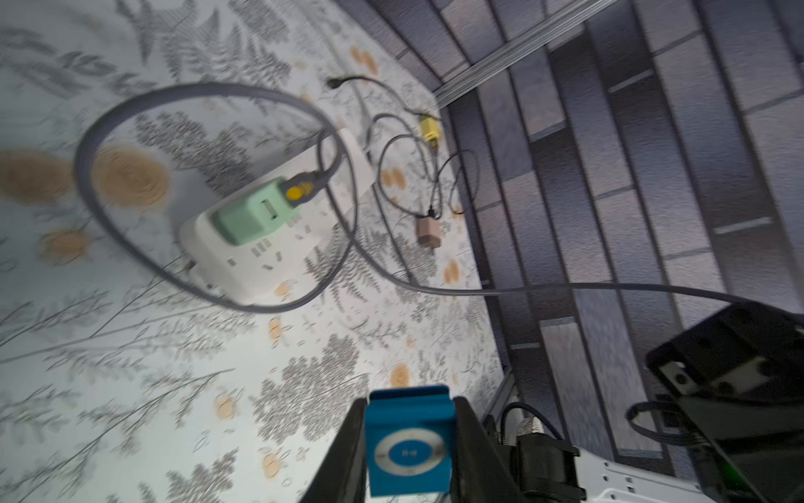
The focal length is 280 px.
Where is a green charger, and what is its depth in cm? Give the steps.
Position in the image: (261, 212)
Endpoints: (220, 234), (286, 198)
Size in the image = sqrt((286 - 220)^2 + (234 - 198)^2) = 75 px
Real size ≈ 5.2 cm
Distance from the camera = focal length * real size / size in the image = 280 * 5.2 / 75 = 19.4 cm
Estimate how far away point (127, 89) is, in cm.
19.8
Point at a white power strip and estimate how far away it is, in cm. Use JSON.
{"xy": [247, 269], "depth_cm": 21.0}
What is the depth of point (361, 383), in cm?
31.2
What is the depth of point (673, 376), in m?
0.18
